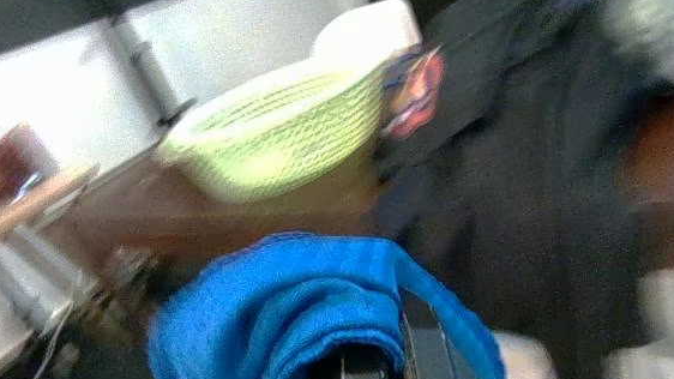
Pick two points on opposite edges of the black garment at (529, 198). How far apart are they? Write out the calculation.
True size ~ 18.9 cm
Opposite edges: (382, 198), (621, 199)
Apparent size = sqrt((621 - 382)**2 + (199 - 198)**2) = 239 px
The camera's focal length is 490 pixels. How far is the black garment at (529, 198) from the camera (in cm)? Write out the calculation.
Depth = focal length * true size / apparent size = 490 * 18.9 / 239 = 38.7 cm
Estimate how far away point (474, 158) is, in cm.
38.5
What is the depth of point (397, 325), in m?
0.082
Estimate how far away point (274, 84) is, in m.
0.752
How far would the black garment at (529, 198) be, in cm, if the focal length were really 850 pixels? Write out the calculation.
Depth = focal length * true size / apparent size = 850 * 18.9 / 239 = 67.2 cm
